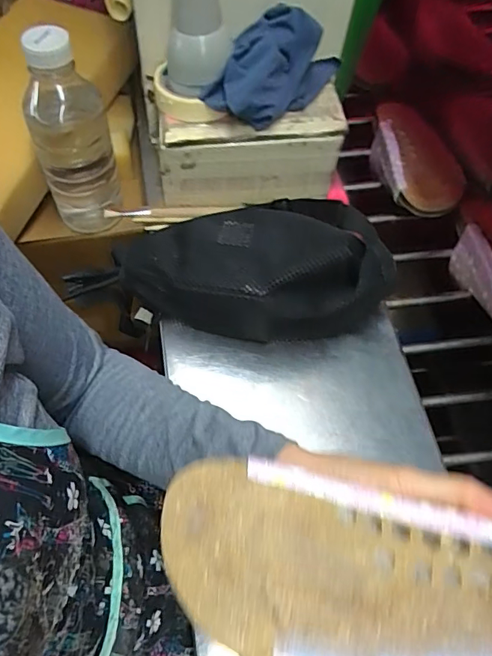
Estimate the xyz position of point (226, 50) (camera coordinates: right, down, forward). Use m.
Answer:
(-0.022, -0.253, 0.478)

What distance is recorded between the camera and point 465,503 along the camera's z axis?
228 mm

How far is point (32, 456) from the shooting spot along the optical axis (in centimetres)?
21.2

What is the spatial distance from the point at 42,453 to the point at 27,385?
3.6 centimetres

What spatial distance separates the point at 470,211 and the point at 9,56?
65.8 cm

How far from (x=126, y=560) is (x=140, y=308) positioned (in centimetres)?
36.2

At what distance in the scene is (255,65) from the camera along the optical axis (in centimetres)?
49.1

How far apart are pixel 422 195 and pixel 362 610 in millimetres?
534

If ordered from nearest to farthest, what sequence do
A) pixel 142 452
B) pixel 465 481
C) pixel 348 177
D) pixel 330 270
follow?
pixel 465 481
pixel 142 452
pixel 330 270
pixel 348 177

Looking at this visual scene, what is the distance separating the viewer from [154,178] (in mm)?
653

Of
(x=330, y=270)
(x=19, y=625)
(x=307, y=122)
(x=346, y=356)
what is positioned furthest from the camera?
(x=307, y=122)

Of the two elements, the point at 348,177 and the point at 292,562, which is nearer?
the point at 292,562

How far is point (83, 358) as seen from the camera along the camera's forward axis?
0.322m

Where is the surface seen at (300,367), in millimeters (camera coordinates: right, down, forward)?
(51, 42, 462)

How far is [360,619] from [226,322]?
0.302 meters

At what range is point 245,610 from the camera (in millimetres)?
177

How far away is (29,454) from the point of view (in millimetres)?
211

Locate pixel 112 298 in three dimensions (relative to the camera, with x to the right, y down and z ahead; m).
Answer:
(-0.157, -0.031, 0.541)

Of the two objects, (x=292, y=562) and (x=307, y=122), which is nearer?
(x=292, y=562)

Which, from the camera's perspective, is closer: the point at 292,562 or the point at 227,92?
the point at 292,562

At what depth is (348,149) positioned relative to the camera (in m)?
0.711

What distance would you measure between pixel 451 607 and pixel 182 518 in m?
0.123

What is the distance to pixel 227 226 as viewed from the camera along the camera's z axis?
1.591 ft
